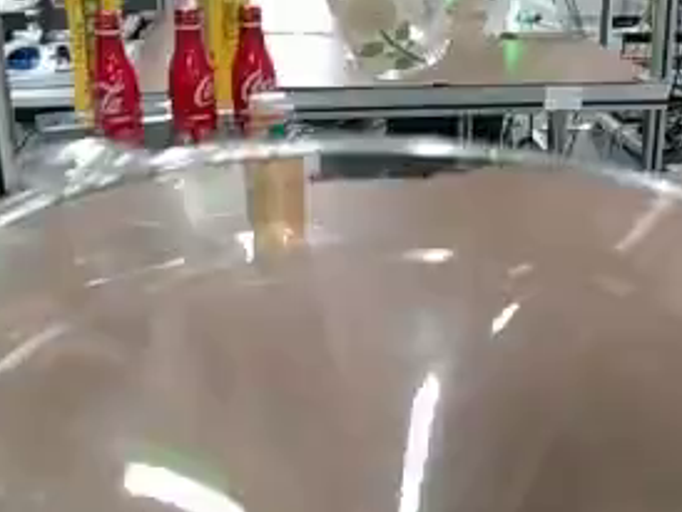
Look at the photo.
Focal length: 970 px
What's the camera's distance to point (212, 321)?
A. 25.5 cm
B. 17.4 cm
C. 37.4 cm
B.
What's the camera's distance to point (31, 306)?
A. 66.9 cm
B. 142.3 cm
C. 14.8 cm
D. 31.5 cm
C.
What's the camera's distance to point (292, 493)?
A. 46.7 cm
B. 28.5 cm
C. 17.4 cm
C.
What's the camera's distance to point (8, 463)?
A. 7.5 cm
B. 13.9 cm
B.
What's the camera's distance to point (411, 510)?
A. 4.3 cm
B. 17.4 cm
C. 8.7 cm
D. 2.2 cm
B.
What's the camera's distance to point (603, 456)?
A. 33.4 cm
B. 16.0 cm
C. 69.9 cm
B.
